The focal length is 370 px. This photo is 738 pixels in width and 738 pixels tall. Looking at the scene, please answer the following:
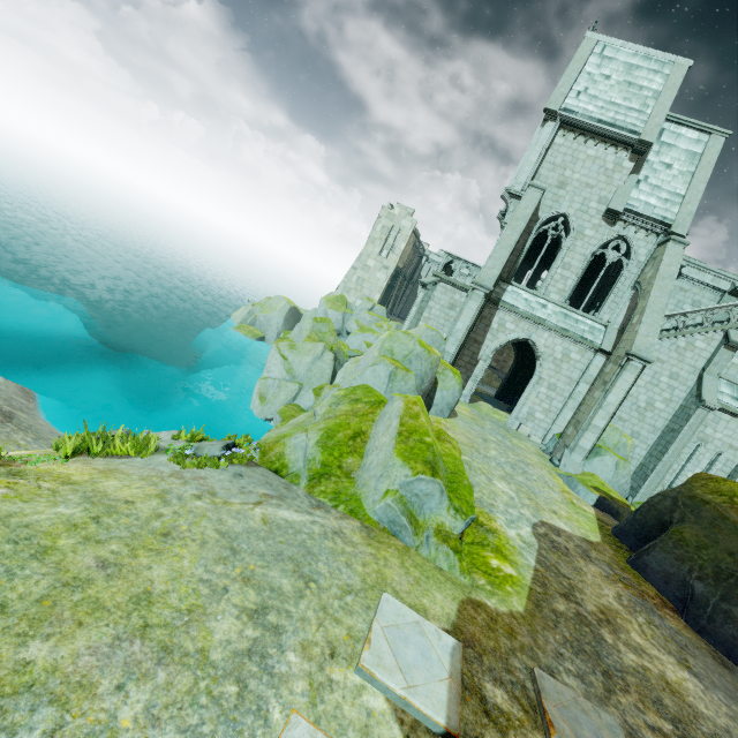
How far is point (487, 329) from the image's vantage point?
67.4 ft

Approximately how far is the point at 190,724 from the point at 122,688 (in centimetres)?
54

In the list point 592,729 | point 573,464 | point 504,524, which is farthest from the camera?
point 573,464

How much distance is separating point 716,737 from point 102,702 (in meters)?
7.64

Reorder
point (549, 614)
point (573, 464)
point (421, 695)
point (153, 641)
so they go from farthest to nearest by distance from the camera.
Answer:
point (573, 464) → point (549, 614) → point (421, 695) → point (153, 641)

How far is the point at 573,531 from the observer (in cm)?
998

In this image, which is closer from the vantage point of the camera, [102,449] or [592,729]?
[592,729]

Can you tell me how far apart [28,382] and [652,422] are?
3420cm

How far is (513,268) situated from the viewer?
20.5 metres

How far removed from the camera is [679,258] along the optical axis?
55.9 ft

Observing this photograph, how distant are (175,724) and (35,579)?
1625mm

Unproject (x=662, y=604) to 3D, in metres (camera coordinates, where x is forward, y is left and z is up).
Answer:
(8.21, -6.53, -5.25)

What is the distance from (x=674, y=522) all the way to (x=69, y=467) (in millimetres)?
13475

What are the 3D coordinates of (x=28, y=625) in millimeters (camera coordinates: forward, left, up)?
(2670, 2466, -1856)

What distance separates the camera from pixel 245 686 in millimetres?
2912

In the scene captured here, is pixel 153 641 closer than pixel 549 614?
Yes

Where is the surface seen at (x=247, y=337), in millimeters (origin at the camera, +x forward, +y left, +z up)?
(42781, 14104, 3677)

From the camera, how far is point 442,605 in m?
4.79

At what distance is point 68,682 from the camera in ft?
8.13

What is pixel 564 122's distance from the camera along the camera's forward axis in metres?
19.3

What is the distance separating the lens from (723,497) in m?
9.73

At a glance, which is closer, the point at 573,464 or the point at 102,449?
the point at 102,449

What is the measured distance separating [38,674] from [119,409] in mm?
22956
